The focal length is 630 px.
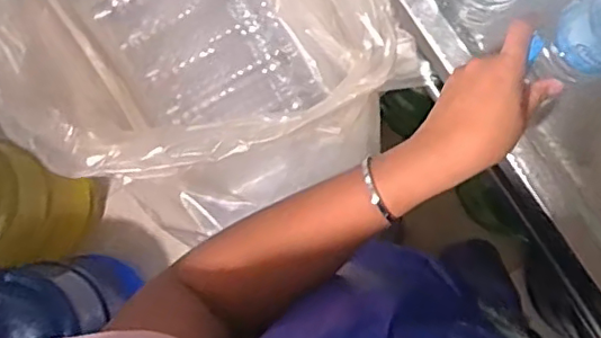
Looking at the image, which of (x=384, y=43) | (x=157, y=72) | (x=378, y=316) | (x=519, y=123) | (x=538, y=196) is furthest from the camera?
(x=157, y=72)

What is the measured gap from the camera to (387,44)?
59.9cm

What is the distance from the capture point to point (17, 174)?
1.22 meters

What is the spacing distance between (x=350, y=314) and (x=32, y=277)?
3.371 feet

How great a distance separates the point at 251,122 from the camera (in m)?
0.64

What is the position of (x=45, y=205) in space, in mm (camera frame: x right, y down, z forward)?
(-468, 61, 1275)

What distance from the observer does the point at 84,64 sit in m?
0.70

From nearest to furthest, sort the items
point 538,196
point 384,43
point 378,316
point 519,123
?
point 378,316, point 519,123, point 538,196, point 384,43

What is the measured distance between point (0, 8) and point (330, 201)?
37.5 centimetres

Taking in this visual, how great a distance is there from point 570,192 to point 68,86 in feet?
1.69

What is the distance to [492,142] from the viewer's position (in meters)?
0.45

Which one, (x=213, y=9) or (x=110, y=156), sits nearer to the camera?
(x=110, y=156)

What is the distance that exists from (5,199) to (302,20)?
740mm

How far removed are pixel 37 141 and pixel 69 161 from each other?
0.04 meters

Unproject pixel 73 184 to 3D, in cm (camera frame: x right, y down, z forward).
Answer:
(-45.4, 2.3, 137.7)

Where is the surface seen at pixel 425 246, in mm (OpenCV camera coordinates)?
(262, 155, 1305)

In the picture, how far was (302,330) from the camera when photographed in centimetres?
36.3

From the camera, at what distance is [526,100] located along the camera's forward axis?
0.46 meters

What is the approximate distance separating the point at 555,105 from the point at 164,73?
1.912ft

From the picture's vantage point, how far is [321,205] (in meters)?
0.46

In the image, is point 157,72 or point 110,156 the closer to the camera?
point 110,156

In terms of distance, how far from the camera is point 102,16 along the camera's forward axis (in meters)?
0.85
